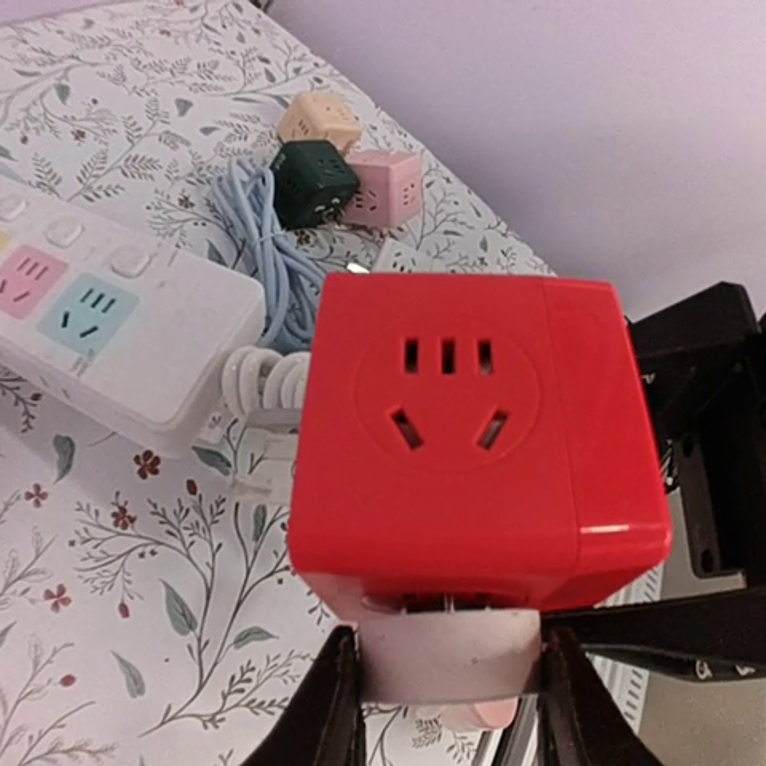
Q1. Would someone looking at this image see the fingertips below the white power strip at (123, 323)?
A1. yes

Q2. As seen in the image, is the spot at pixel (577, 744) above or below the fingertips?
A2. below

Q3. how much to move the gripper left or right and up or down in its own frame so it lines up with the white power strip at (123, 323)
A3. 12.5 cm left and 2.9 cm up

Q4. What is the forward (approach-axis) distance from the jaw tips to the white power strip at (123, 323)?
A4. 11.0 cm

